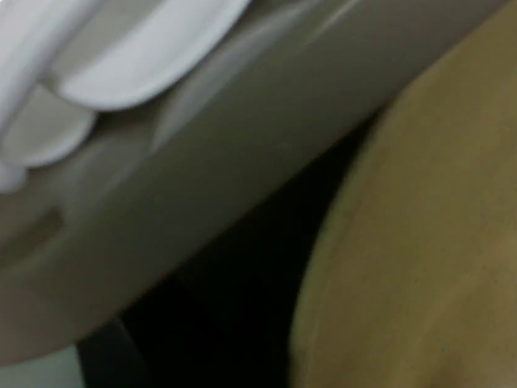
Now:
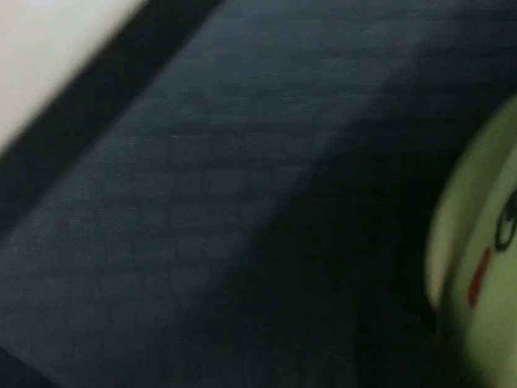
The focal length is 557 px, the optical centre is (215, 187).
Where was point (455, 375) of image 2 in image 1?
on the gripper
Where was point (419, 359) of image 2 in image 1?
on the gripper
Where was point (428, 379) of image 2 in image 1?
on the gripper
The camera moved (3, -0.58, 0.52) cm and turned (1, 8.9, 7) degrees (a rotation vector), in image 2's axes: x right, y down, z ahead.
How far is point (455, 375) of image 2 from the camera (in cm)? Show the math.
Match in image 1: it moves with the camera, so can't triangulate
Depth ≈ 8.0 cm
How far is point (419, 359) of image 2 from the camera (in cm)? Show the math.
Match in image 1: it moves with the camera, so can't triangulate
Depth ≈ 8.5 cm
